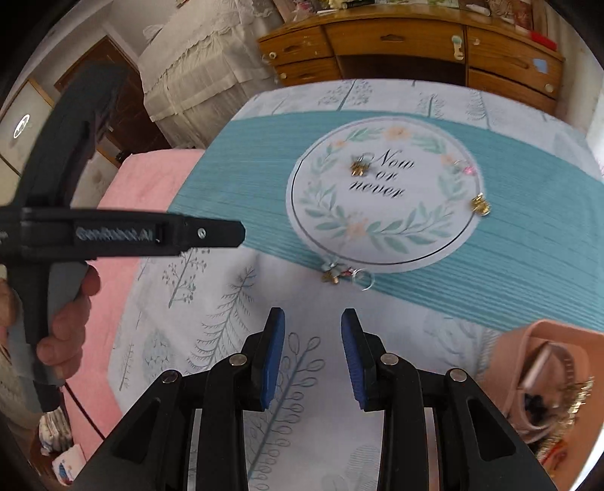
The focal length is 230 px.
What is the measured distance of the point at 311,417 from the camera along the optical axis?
0.474ft

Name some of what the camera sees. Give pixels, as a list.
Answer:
- pink box (547, 362)

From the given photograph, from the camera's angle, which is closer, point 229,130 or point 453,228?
point 453,228

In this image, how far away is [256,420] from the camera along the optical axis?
15.6 centimetres

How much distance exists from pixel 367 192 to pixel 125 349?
1.302ft

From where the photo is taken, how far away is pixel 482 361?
118mm

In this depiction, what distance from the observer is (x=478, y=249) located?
0.149 meters

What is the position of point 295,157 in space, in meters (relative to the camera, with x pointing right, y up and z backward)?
(-0.021, 0.124, -0.261)

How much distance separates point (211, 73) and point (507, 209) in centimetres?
133.2

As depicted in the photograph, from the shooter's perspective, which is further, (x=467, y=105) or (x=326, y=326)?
(x=467, y=105)

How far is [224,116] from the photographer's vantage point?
3.732 feet

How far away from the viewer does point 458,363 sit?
12.5 centimetres

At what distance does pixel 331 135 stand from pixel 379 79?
0.572ft

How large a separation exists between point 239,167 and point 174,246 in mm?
247

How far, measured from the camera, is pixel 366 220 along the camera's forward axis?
19.4 cm

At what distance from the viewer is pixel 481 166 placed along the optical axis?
17.2 centimetres

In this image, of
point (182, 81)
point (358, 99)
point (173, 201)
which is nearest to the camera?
point (358, 99)

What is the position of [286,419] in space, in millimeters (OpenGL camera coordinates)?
(-20, -125, -149)
